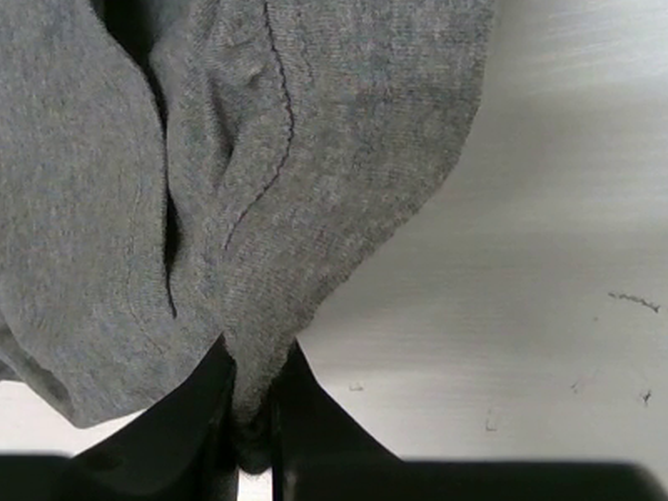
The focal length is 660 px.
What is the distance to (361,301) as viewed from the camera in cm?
23.7

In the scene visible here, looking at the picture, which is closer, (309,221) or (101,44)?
(309,221)

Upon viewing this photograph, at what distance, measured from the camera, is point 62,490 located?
0.120 ft

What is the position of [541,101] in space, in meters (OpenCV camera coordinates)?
(0.060, -0.043, 0.195)

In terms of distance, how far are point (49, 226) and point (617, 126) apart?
0.616 feet

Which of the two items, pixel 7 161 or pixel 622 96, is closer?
pixel 622 96

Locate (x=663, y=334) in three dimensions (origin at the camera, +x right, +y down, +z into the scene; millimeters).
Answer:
(105, 27, 215)

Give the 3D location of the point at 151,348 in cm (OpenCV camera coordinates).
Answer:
(-5.7, 3.1, 20.1)

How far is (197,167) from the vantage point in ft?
0.52

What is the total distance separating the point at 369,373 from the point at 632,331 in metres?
0.09

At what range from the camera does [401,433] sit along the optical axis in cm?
25.7

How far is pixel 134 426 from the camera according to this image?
87 mm

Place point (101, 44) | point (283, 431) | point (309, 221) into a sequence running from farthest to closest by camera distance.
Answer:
point (101, 44) > point (309, 221) > point (283, 431)

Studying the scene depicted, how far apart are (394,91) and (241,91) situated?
3.5 cm

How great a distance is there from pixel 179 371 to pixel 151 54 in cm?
10.6

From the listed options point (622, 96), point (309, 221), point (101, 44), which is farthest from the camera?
point (101, 44)

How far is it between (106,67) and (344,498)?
0.692 feet

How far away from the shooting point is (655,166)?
19.5 centimetres

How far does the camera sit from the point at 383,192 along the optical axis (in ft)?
0.45

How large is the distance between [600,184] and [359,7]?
0.11 meters

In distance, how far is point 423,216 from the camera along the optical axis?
219 millimetres

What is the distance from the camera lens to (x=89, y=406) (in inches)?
8.91

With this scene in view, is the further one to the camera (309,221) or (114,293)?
(114,293)
